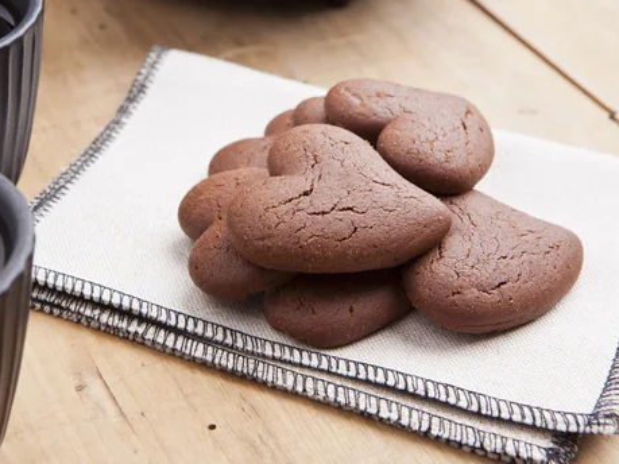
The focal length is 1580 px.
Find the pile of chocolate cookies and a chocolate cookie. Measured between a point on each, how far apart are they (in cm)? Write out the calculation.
Pile of chocolate cookies: at (372, 221), depth ≈ 46.0 cm
Chocolate cookie: at (332, 207), depth ≈ 46.3 cm
Gap in the image plane ≈ 1.2 cm
Depth gap = 46.3 − 46.0 = 0.3 cm
Straight-line distance = √(gap in the image plane² + depth gap²) = √(1.2² + 0.3²) = 1.2 cm
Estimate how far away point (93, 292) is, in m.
0.487
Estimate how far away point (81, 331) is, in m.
0.485
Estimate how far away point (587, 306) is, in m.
0.487
